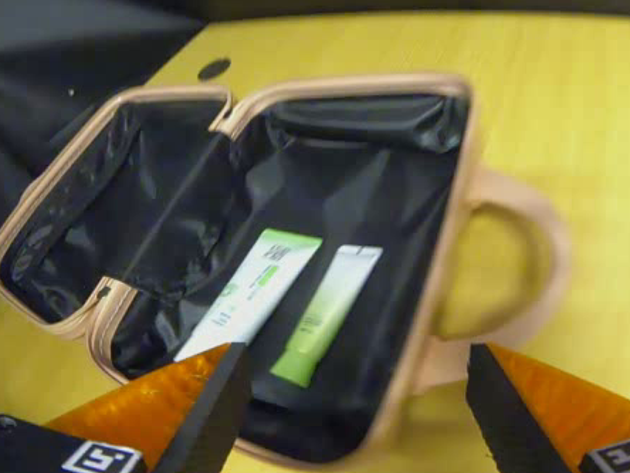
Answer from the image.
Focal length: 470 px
**In this image, which is closer: point (166, 392) or point (65, 449)?**
Point (65, 449).

**In this image, which is closer: point (60, 64) or point (483, 232)?**
Point (483, 232).

**In this image, which is closer: point (95, 13) or point (393, 47)?**
Point (393, 47).

**Estimate the camera's range to point (68, 314). Answer in cm.**
Roughly 34.8 centimeters.

